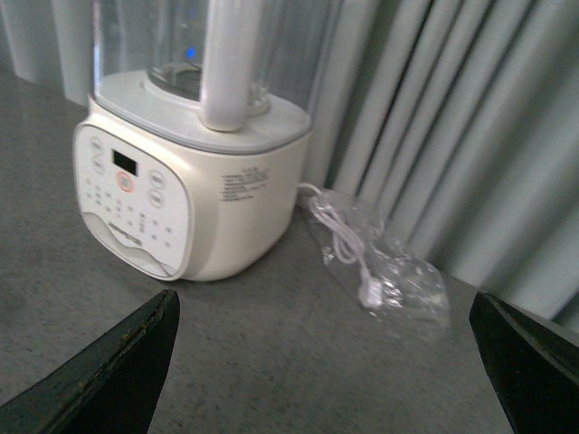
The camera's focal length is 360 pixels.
Quick one: depth of the surface at (200,187)?
Answer:
29.9 centimeters
What's the camera depth reading for the surface at (289,410)?
Answer:
30.3 centimeters
I want the depth gap: how far behind the surface at (3,381) is the surface at (384,284)?
Answer:
15.4 centimeters
Order the surface at (250,419) and the surface at (8,100) by distance to the camera: which is closest?
Answer:
the surface at (250,419)
